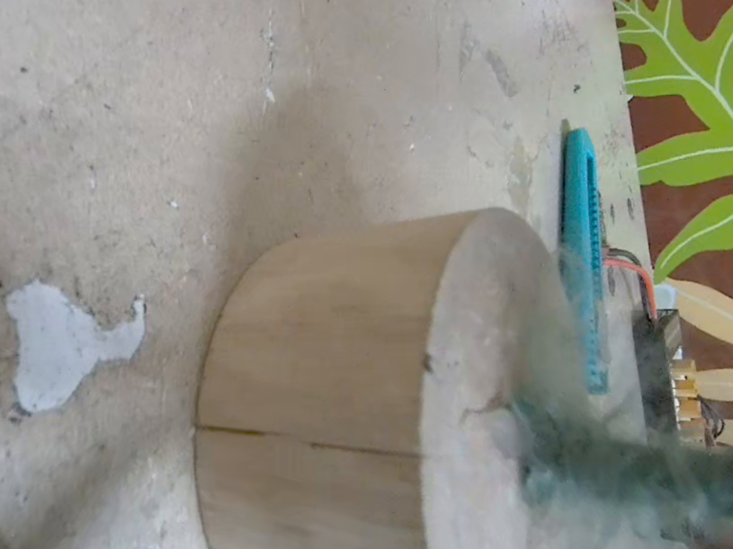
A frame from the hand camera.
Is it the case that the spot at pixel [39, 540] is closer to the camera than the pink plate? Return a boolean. I can't see the pink plate here.
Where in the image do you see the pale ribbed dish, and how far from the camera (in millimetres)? I don't see any pale ribbed dish in this image.
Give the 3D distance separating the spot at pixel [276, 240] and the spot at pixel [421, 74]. 112mm.
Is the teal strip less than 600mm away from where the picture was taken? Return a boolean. True
